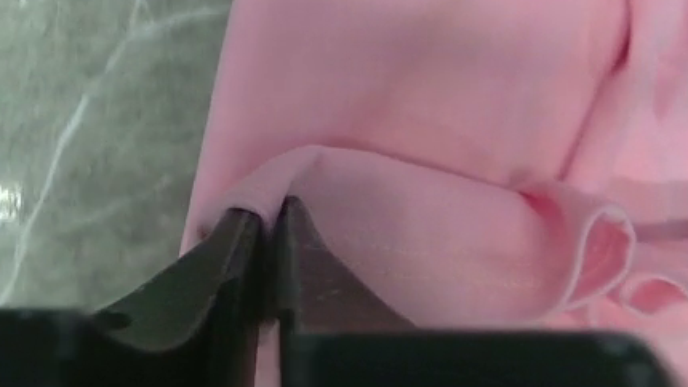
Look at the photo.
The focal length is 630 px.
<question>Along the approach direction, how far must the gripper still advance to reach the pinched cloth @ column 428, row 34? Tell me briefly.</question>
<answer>Something like 6 cm.</answer>
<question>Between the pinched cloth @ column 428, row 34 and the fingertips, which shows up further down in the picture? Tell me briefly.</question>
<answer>The fingertips are further down in the picture.</answer>
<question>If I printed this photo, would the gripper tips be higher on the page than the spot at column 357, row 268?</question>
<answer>Yes.</answer>
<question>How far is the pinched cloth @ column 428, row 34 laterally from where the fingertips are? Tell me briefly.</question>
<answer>Probably 4 cm right.</answer>
